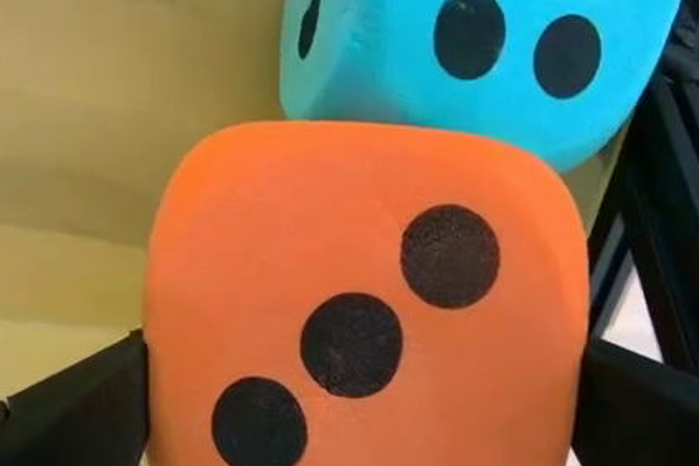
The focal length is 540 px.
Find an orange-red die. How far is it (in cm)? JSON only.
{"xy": [361, 329], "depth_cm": 9.1}
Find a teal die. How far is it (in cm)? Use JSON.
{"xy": [501, 50], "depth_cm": 11.4}
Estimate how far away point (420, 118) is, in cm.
11.5
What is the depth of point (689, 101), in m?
0.146
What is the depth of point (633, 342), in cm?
26.4
